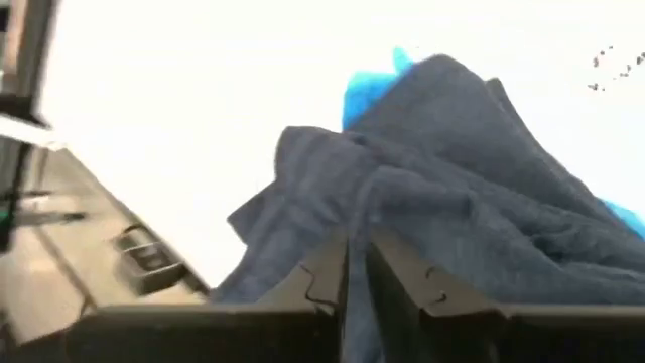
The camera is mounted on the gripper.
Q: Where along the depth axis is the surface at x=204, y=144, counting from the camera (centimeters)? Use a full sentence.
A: In this image, the depth of the surface at x=204, y=144 is roughly 33.9 cm.
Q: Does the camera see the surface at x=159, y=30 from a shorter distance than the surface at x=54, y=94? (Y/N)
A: Y
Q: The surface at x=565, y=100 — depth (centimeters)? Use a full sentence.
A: From the viewpoint of this photo, the surface at x=565, y=100 is 18.4 cm away.
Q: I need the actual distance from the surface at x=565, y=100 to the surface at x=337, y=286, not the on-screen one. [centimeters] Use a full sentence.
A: The Euclidean distance from the surface at x=565, y=100 to the surface at x=337, y=286 measures 19.2 cm.
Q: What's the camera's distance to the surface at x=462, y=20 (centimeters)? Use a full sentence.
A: The distance from the camera to the surface at x=462, y=20 comes out to 21.1 cm.
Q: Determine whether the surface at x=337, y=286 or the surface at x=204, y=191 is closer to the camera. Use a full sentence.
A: Of the surface at x=337, y=286 and the surface at x=204, y=191, the shallower in depth is the surface at x=337, y=286.
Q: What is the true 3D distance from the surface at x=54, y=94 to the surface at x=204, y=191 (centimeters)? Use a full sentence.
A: The surface at x=54, y=94 and the surface at x=204, y=191 are 39.8 cm apart.
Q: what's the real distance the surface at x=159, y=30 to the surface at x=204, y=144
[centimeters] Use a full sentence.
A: Between the surface at x=159, y=30 and the surface at x=204, y=144, the distance is 15.9 cm.
